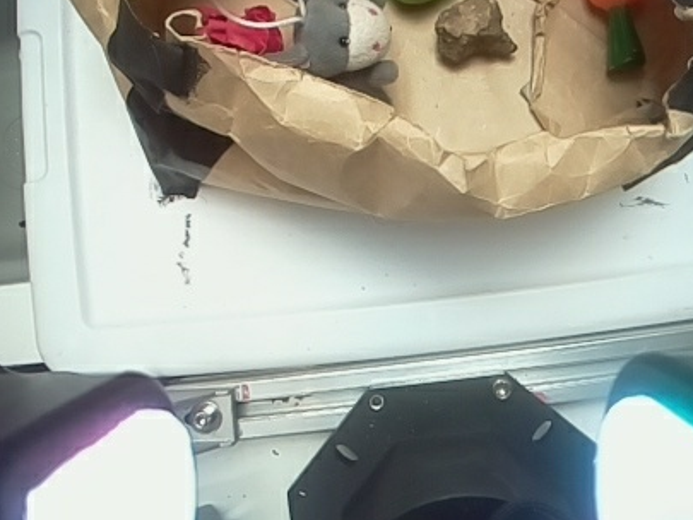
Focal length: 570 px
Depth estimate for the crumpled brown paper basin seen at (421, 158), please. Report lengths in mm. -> about 171 mm
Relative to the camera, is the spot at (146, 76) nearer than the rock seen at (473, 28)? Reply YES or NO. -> YES
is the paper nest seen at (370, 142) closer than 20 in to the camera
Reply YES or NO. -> YES
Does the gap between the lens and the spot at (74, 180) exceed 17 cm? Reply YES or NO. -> YES
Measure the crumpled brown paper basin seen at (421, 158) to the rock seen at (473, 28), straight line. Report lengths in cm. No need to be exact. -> about 13 cm
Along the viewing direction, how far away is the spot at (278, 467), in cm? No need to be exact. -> about 30 cm
